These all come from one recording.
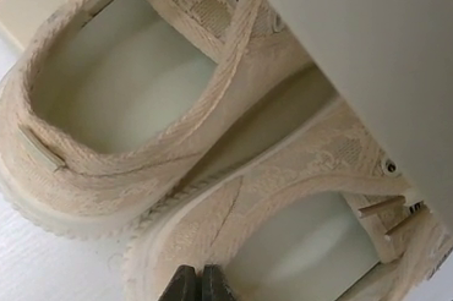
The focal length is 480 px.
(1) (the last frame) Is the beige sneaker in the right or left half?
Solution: right
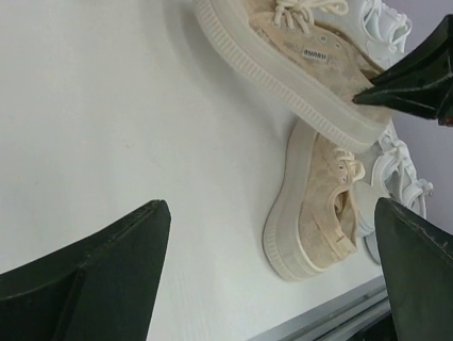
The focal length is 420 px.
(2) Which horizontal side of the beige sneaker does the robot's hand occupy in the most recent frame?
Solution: left
